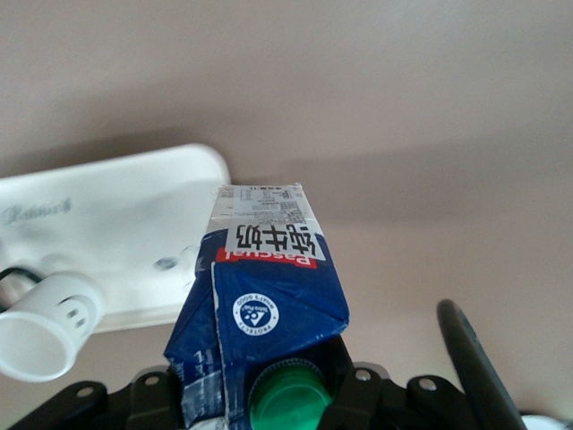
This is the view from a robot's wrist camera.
Estimate the camera's range to the point at [276, 297].
1) 14.4 cm
2) 6.0 cm
3) 3.9 cm
4) 9.3 cm
Answer:
1) 14.4 cm
Could you estimate how much farther the point at [420, 184] is from the camera than the point at [264, 48]?
1) 1.4 cm
2) 5.8 cm
3) 2.8 cm
4) 0.7 cm
Answer:
2) 5.8 cm
What is the distance between the camera and the point at [246, 411]?
1) 12.5 cm
2) 8.4 cm
Answer:
1) 12.5 cm
